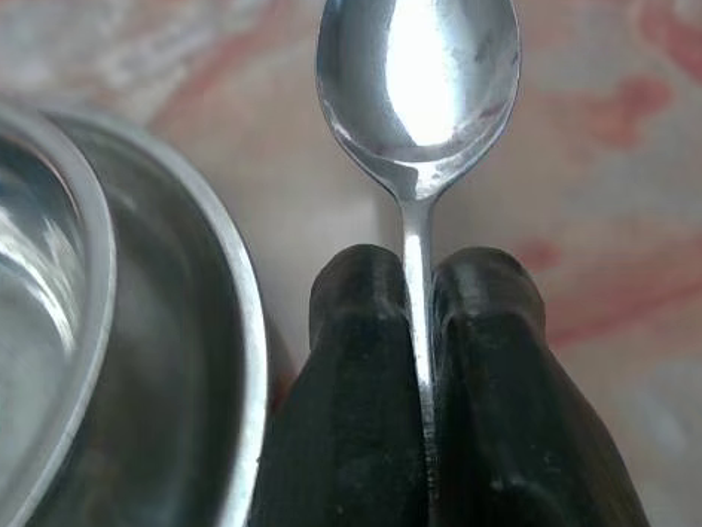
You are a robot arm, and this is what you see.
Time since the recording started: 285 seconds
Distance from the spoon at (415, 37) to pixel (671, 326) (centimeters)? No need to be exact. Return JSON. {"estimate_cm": 10}
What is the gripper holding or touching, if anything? A metal spoon
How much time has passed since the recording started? 285 seconds
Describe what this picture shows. Two dark gripper fingers are around the handle of a shiny metal spoon, with round metal dishes to the left and a blurry pinkish, marbled surface behind.
